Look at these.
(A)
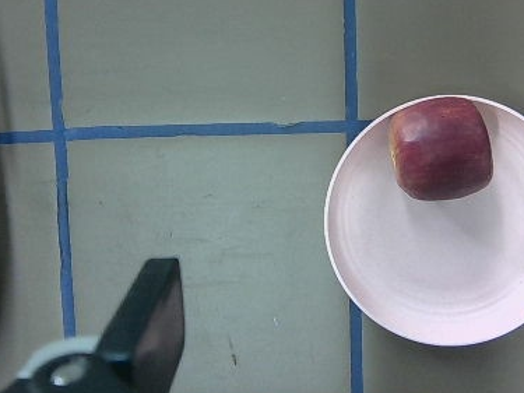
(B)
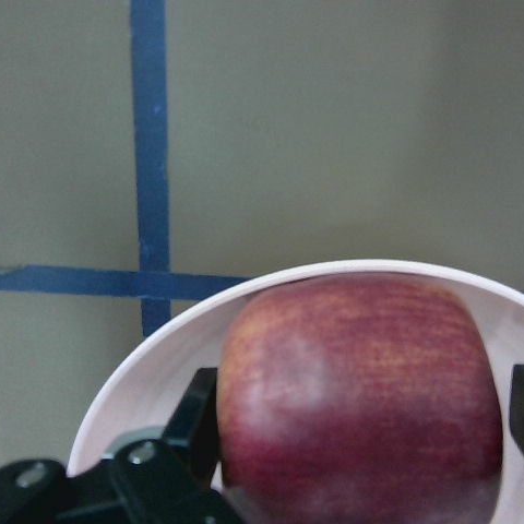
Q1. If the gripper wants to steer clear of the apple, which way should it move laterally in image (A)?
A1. Left

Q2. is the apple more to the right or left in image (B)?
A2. Right

